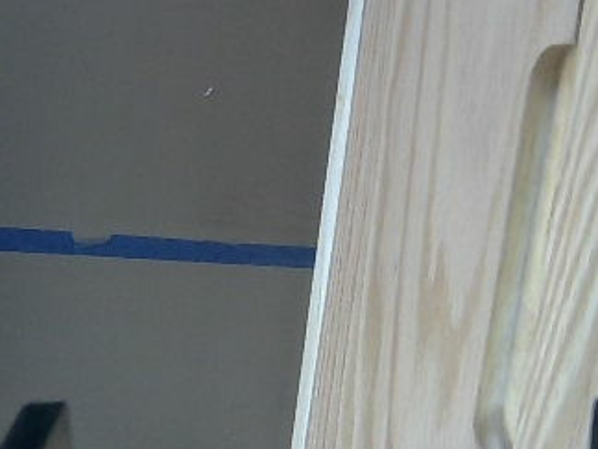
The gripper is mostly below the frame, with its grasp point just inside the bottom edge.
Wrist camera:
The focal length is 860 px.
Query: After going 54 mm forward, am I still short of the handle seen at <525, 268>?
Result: yep
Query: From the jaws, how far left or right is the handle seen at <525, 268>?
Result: right by 59 mm
